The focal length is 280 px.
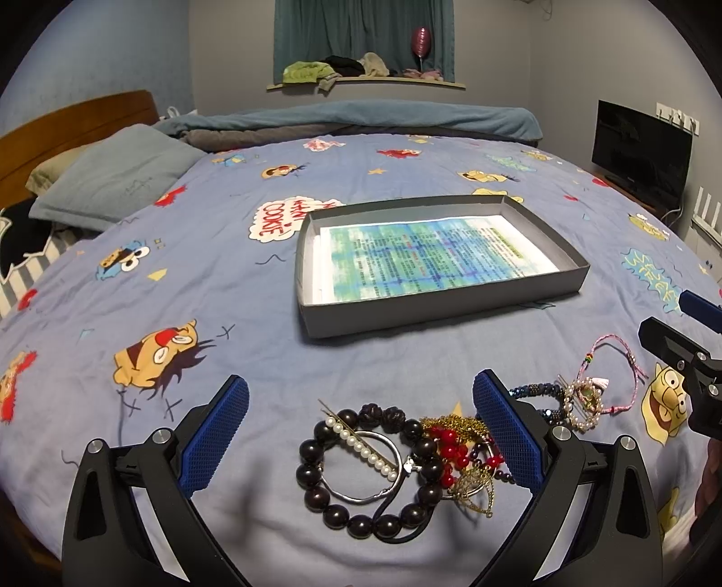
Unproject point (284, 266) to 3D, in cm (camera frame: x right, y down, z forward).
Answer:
(-8.8, -3.6, 30.7)

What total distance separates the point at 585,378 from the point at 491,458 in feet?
0.353

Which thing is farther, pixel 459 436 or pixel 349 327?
pixel 349 327

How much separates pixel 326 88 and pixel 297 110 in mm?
1112

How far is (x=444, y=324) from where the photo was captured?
0.742 ft

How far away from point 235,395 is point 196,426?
1.04 inches

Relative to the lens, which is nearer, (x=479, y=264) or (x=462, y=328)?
(x=462, y=328)

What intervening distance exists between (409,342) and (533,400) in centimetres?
10.8

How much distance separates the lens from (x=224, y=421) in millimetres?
84

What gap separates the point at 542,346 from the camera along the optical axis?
194mm

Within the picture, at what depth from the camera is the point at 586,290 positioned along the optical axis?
24.1 centimetres

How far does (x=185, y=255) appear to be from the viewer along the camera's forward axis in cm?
33.7

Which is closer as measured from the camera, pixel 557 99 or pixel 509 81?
pixel 557 99

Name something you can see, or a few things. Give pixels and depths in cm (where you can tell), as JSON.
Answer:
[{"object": "folded blanket", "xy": [361, 118], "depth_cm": 98.7}, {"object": "grey shallow box", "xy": [312, 280]}, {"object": "dark bead bracelet", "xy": [316, 474]}, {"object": "pearl hairpin", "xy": [361, 447], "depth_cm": 14.8}]

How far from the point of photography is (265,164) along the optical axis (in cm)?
69.5

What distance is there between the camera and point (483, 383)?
100 millimetres

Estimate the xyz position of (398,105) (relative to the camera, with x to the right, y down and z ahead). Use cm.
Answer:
(16.2, -83.9, 99.6)

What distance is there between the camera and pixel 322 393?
0.181m
